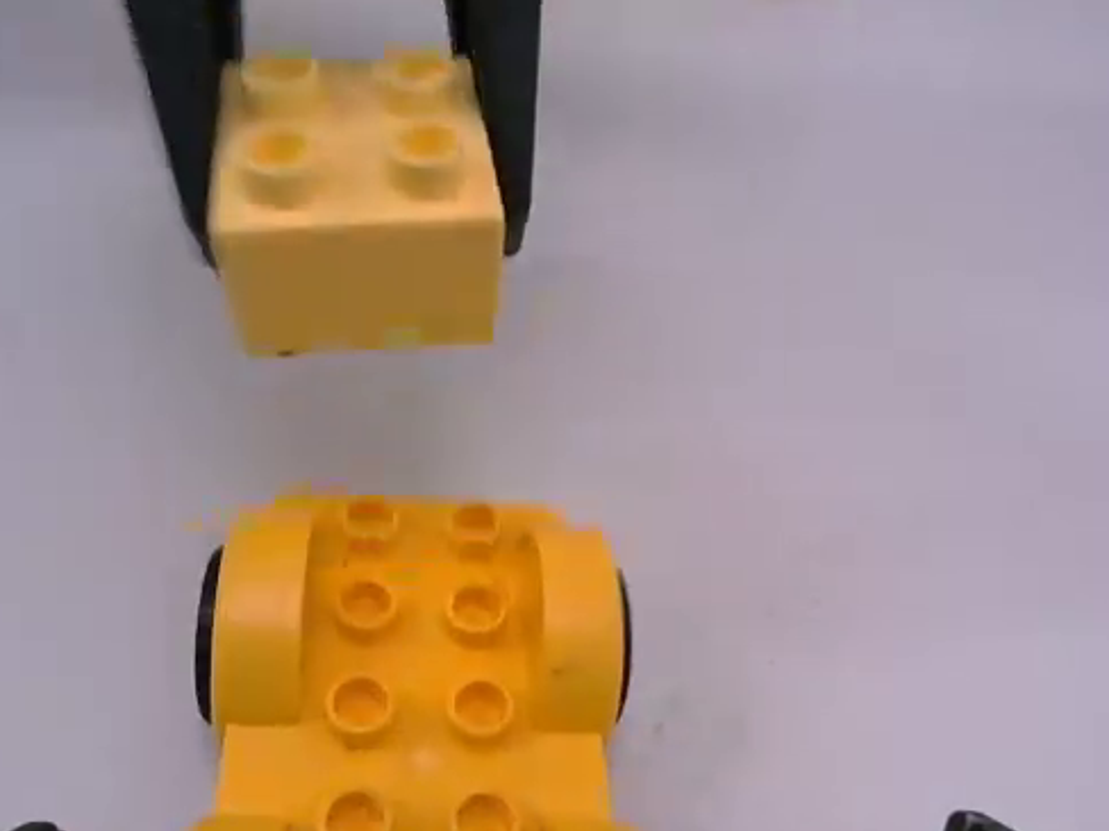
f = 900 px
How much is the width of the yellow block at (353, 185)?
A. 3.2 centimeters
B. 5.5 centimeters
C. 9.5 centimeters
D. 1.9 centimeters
A
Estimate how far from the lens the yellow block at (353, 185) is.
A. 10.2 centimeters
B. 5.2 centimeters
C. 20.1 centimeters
A
